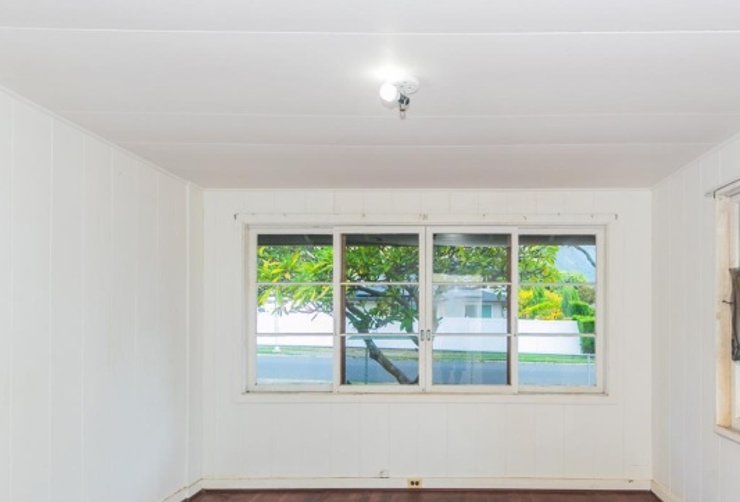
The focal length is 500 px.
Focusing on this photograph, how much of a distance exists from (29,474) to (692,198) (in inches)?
162

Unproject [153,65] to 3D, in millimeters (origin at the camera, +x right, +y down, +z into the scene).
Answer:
(-845, -728, 2274)

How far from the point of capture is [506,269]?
4.10 metres

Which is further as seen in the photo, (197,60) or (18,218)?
(18,218)

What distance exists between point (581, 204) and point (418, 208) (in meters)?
1.33

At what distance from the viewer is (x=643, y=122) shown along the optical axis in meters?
2.57

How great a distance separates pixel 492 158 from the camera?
3274 mm

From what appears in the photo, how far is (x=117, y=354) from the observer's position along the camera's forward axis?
3329 mm

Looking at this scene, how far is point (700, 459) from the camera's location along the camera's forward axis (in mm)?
2857

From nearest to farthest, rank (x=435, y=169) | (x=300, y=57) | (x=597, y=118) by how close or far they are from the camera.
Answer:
(x=300, y=57) → (x=597, y=118) → (x=435, y=169)

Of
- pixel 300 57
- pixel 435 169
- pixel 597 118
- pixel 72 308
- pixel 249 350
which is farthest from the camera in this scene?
pixel 249 350

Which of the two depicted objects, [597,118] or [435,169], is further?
[435,169]

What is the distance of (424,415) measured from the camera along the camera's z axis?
3.96 metres

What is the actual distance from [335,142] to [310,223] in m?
1.33

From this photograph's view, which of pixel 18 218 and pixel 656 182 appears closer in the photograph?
pixel 18 218

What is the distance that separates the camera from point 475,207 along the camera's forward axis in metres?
4.10

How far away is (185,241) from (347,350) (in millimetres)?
1515

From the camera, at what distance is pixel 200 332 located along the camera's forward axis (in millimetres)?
4308

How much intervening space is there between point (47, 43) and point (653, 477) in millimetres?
4476

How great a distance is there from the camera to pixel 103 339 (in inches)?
127

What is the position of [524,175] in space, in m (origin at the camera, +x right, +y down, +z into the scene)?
(1.14, -0.54, 3.63)

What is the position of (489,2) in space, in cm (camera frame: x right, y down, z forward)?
(39, -78, 165)

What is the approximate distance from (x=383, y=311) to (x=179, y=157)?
1851mm
